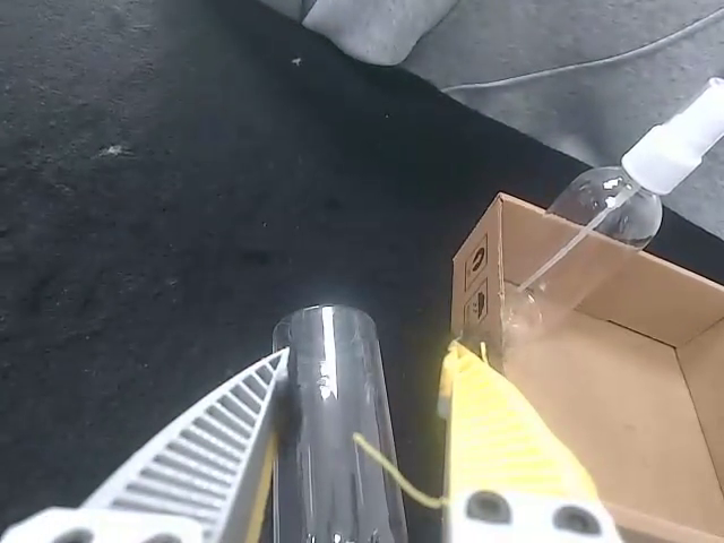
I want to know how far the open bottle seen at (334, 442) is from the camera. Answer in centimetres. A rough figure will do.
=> Roughly 17 centimetres from the viewpoint.
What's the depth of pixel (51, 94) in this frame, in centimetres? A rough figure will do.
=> Looks like 28 centimetres.
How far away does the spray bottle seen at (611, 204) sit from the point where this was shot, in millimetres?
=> Somewhere near 225 millimetres.
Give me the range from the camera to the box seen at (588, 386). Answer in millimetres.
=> 278 millimetres or so.
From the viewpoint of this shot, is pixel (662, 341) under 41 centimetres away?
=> Yes.
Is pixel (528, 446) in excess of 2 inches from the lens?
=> Yes.
